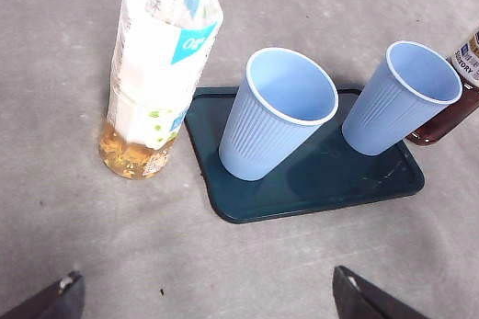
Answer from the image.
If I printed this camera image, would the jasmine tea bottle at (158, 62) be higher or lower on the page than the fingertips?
Higher
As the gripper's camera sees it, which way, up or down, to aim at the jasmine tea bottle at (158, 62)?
up
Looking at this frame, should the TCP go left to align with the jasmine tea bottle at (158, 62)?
Yep
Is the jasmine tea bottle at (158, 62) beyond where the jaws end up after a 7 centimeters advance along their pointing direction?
Yep
